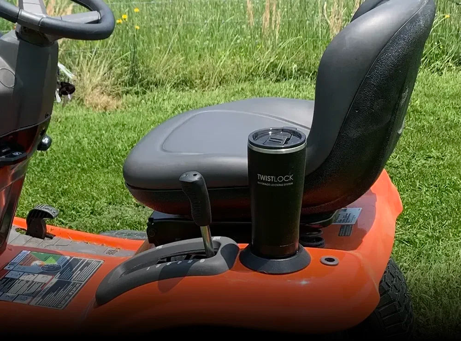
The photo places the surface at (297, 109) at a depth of 176 centimetres.
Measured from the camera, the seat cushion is 157 centimetres away.
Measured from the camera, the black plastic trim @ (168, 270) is 142 centimetres away.
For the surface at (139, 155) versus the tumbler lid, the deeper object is the surface at (139, 155).
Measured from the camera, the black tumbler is 134 centimetres away.
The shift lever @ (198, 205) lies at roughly 137 centimetres from the camera.
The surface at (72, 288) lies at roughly 161 centimetres from the camera.
